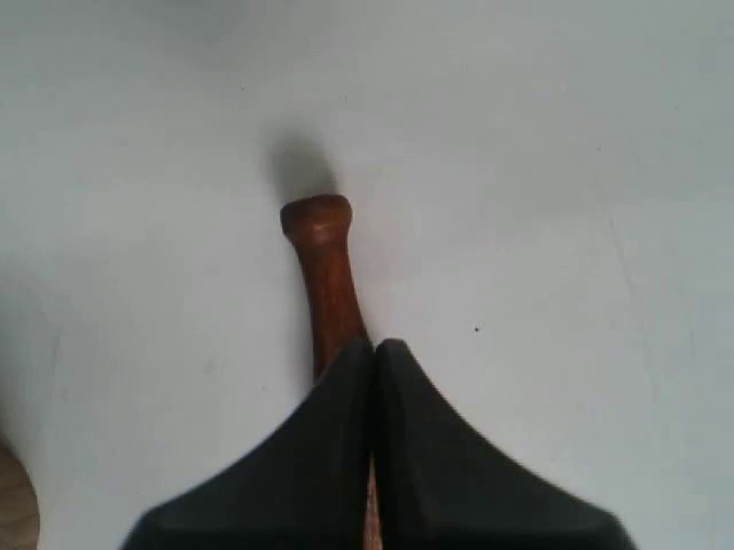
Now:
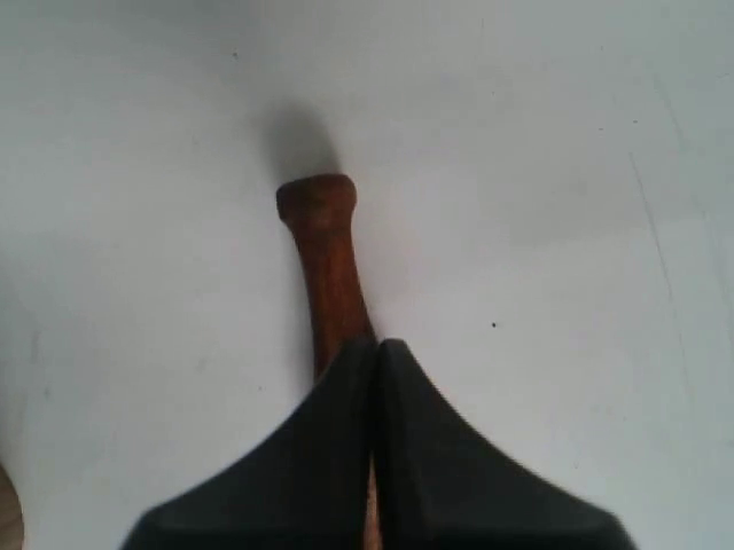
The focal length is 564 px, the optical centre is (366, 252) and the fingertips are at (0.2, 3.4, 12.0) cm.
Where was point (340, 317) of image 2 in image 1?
[337, 323]
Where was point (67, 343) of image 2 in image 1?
[83, 347]
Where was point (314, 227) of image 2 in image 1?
[315, 242]
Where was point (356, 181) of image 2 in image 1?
[351, 201]
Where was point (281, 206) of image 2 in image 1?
[284, 223]
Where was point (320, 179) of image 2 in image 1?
[320, 199]
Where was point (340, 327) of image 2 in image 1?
[337, 333]
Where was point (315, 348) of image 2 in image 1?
[315, 354]
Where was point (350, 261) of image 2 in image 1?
[347, 271]
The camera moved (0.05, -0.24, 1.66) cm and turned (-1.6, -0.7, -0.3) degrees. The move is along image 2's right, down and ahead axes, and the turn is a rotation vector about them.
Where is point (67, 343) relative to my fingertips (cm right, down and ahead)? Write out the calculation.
In image 1: (83, 347)
Lens distortion: small
With the camera's turn undone = (83, 347) rotated by (1.6, 0.7, 0.3) degrees = (92, 329)
Disparity in x = 92 - 67 = 25 px
Pixels from centre = 92 - 366 = -274 px
Depth = (focal length * move right - pixels from centre * move ahead) / disparity = (564 * 0.05 - (-274) * 1.66) / 25 = (28.2 - (-454.84)) / 25 = 483.04 / 25 = 19.3 cm
Right of the camera = (x - centre x) * depth / focal length = (67 - 366) * 19.3 / 564 = -10.2 cm
Down from the camera = (y - centre y) * depth / focal length = (343 - 252) * 19.3 / 564 = 3.1 cm
Offset = (right, down, depth) - fingertips = (-10.2, 3.1, 19.3) - (0.2, 3.4, 12.0) = (-10.4, -0.3, 7.3) cm
Would the fingertips close on that exact spot? no
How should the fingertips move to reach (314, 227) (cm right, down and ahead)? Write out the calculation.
In image 1: (315, 242)
Lens distortion: small
With the camera's turn undone = (315, 242) rotated by (1.6, 0.7, 0.3) degrees = (322, 226)
Disparity in x = 322 - 314 = 8 px, too small to triangulate
Estimated depth ≈ 16.5 cm
Right of the camera = (x - centre x) * depth / focal length = (314 - 366) * 16.5 / 564 = -1.5 cm
Down from the camera = (y - centre y) * depth / focal length = (227 - 252) * 16.5 / 564 = -0.7 cm
Offset = (right, down, depth) - fingertips = (-1.5, -0.7, 16.5) - (0.2, 3.4, 12.0) = (-1.7, -4.1, 4.5) cm
Would the fingertips close on that exact spot? no
